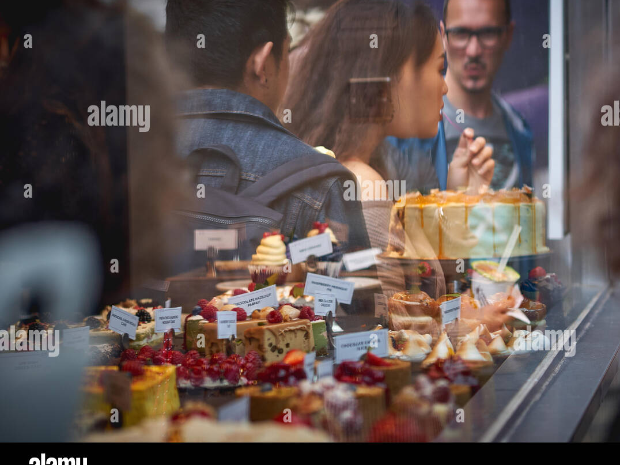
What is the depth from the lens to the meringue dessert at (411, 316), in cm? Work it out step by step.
Edge pixels: (388, 312), (440, 312)
Physical size across the line of sight: about 22.3 cm
Size in pixels = 440 - 388 = 52 px
Focal length: about 660 px
Depth = focal length * physical size / size in pixels = 660 * 22.3 / 52 = 283.0 cm
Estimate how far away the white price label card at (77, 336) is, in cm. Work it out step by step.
Edge pixels: (62, 338), (89, 338)
Physical size across the line of sight: about 10.1 cm
Size in pixels = 89 - 62 = 27 px
Depth = focal length * physical size / size in pixels = 660 * 10.1 / 27 = 246.9 cm
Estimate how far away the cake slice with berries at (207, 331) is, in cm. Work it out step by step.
Edge pixels: (184, 324), (258, 324)
Physical size across the line of sight: about 29.7 cm
Size in pixels = 258 - 184 = 74 px
Depth = focal length * physical size / size in pixels = 660 * 29.7 / 74 = 264.9 cm
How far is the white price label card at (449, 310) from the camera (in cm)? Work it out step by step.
Edge pixels: (460, 296), (443, 325)
Physical size across the line of sight: about 14.4 cm
Size in pixels = sqrt((460 - 443)^2 + (325 - 296)^2) = 34 px
Depth = focal length * physical size / size in pixels = 660 * 14.4 / 34 = 279.5 cm
